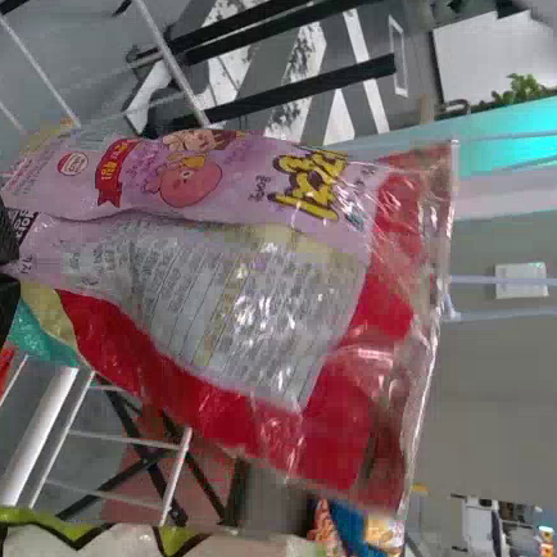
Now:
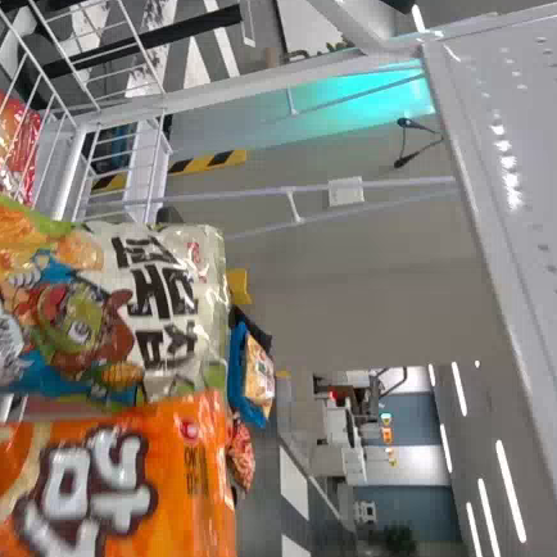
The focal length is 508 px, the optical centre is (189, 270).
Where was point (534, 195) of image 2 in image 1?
out of view
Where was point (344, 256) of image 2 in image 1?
[515, 367]
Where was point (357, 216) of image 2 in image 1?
[532, 320]
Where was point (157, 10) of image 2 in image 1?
[301, 61]
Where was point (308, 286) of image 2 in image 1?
[461, 399]
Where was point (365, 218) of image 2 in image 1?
[543, 324]
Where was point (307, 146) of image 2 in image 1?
[469, 220]
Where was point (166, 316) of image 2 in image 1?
out of view
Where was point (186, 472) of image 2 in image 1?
out of view
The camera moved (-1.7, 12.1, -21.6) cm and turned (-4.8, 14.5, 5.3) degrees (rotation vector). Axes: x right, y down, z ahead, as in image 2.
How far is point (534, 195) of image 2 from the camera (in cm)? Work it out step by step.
Same point in image 1: out of view, so can't triangulate
Depth: about 32.5 cm
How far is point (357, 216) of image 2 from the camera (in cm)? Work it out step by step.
Same point in image 1: (532, 320)
Lens distortion: small
With the camera's turn undone = (532, 320) rotated by (4.8, -14.5, -5.3) degrees = (370, 251)
Disparity in y = 251 - 216 = 35 px
Pixels from centre = 251 - 270 = -19 px
Depth = (focal length * move down - pixels from centre * move ahead) / disparity = (508 * 12.1 - (-19) * (-21.6)) / 35 = (6146.8 - 410.4) / 35 = 5736.4 / 35 = 163.9 cm
